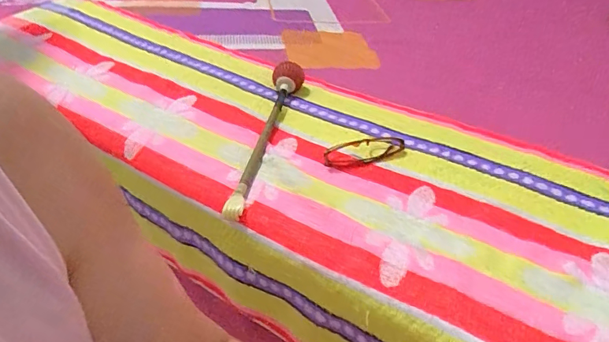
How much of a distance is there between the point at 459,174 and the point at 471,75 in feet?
1.974

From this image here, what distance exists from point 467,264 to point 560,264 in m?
0.111

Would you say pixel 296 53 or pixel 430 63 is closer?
pixel 296 53

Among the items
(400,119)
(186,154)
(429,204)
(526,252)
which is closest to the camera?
(526,252)

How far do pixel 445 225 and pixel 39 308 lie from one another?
1.605 feet

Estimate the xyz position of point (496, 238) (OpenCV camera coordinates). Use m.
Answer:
(0.245, 0.086, 0.560)

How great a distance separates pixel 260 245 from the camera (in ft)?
1.931

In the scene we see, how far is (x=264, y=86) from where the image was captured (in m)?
0.835

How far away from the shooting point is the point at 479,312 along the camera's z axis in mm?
475

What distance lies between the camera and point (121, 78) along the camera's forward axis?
84.2cm

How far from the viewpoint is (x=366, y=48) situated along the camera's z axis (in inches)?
39.57

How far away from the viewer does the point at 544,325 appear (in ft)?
1.510

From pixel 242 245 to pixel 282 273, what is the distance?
2.92 inches

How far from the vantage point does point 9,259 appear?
0.187 m

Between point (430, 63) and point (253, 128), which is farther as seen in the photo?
point (430, 63)

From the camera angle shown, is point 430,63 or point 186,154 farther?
point 430,63

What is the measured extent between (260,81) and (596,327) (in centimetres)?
65.0

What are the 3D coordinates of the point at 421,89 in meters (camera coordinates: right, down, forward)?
(0.342, -0.237, 1.283)

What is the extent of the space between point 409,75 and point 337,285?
0.898 metres

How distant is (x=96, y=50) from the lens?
90.3 centimetres

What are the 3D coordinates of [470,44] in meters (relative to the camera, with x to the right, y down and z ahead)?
(0.413, -0.315, 1.093)

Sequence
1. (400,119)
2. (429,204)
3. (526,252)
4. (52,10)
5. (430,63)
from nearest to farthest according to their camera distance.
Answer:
(526,252)
(429,204)
(400,119)
(52,10)
(430,63)

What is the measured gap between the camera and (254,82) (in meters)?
0.844
